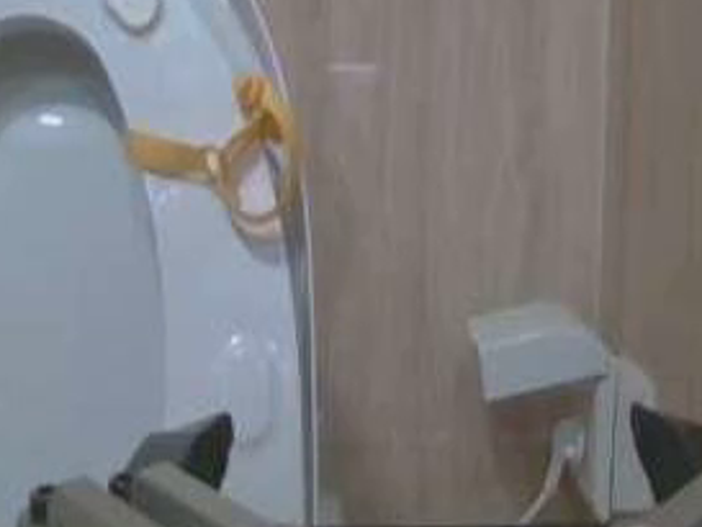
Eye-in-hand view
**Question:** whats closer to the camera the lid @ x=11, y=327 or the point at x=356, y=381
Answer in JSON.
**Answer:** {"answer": "lid @ x=11, y=327"}

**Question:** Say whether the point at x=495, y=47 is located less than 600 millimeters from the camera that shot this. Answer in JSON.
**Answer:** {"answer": false}

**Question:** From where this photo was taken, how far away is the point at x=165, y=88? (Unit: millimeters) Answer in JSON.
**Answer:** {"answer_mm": 532}

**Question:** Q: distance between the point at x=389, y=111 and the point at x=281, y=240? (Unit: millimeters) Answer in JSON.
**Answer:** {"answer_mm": 352}

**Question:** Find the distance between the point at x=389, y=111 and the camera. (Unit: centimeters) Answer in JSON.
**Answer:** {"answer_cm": 83.6}

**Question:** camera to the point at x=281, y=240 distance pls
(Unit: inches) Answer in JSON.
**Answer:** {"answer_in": 20.1}

